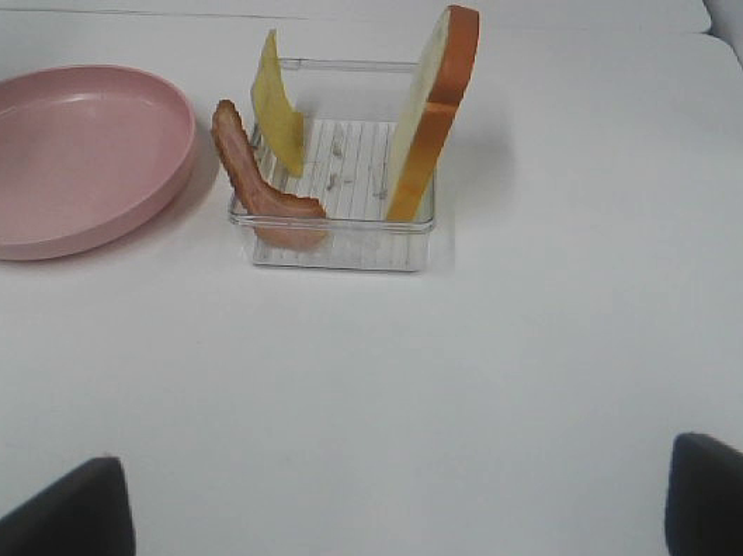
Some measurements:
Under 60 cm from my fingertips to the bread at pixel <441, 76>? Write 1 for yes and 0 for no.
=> 1
